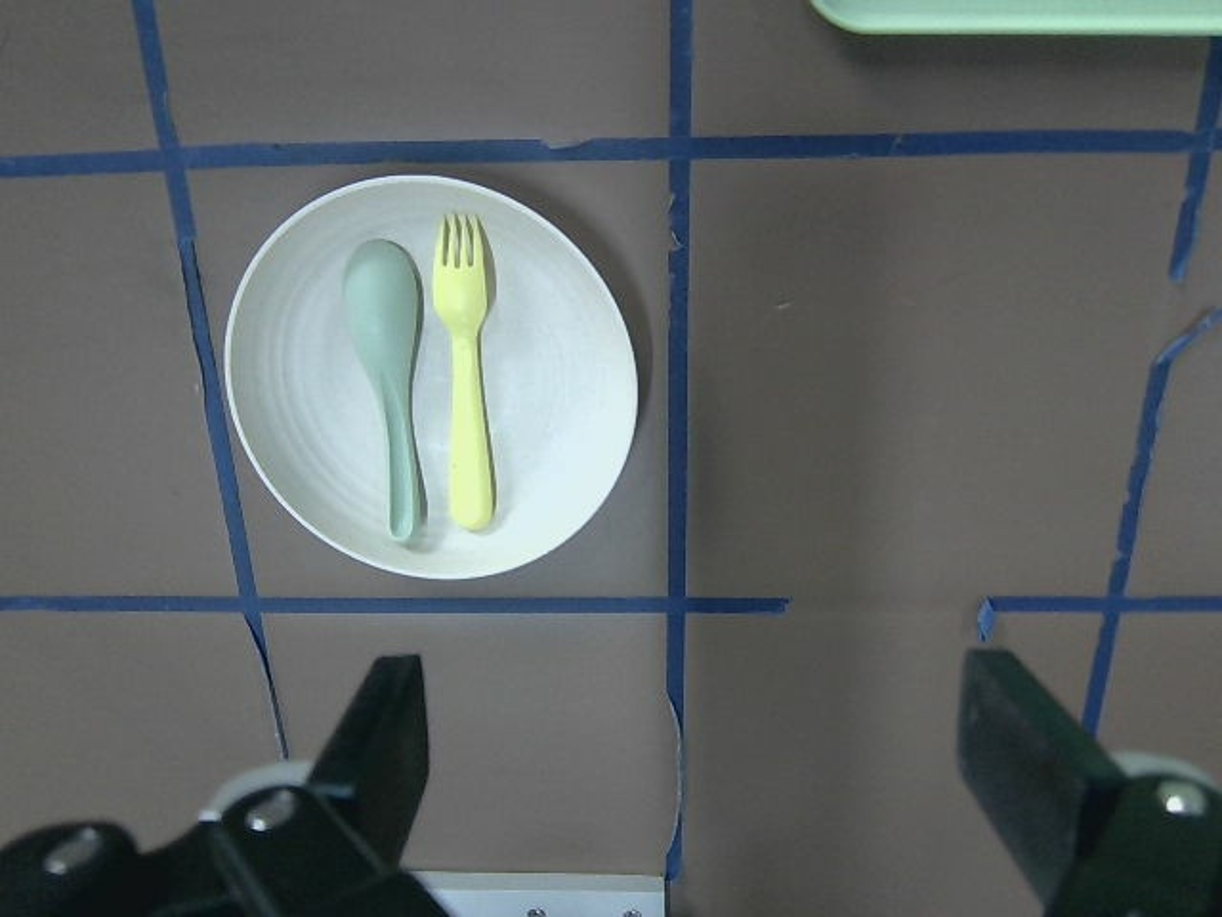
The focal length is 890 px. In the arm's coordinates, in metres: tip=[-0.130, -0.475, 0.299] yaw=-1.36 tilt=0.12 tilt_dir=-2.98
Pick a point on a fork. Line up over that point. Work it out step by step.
Fork: at (461, 281)
Going straight down, the gripper lands at: (665, 339)
Offset right in the image ≈ -0.096 m
Offset up in the image ≈ 0.033 m
Image right, in the arm's axes = (cos(yaw), sin(yaw)) = (cos(-1.36), sin(-1.36)) = (0.209, -0.978)
Image up, in the arm's axes = (-sin(yaw), cos(yaw)) = (0.978, 0.209)
Move = offset right × image right + offset up × image up = -0.096 × (0.209, -0.978) + 0.033 × (0.978, 0.209) = (0.012, 0.101) m
Target = tip + move = (-0.130, -0.475) + (0.012, 0.101) = (-0.118, -0.374) m
Distance to move = √(0.012² + 0.101²) = 0.102 m
Already lined up (within 0.02 m)? 0.102 ≥ 0.02, so no
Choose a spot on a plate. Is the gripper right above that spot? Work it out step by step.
Plate: at (558, 348)
Going straight down, the gripper lands at: (665, 339)
Offset right in the image ≈ -0.054 m
Offset up in the image ≈ -0.004 m
Image right, in the arm's axes = (cos(yaw), sin(yaw)) = (cos(-1.36), sin(-1.36)) = (0.209, -0.978)
Image up, in the arm's axes = (-sin(yaw), cos(yaw)) = (0.978, 0.209)
Move = offset right × image right + offset up × image up = -0.054 × (0.209, -0.978) + (-0.004) × (0.978, 0.209) = (-0.015, 0.052) m
Target = tip + move = (-0.130, -0.475) + (-0.015, 0.052) = (-0.145, -0.423) m
Distance to move = √((-0.015)² + 0.052²) = 0.054 m
Lined up (within 0.02 m)? 0.054 ≥ 0.02, so no
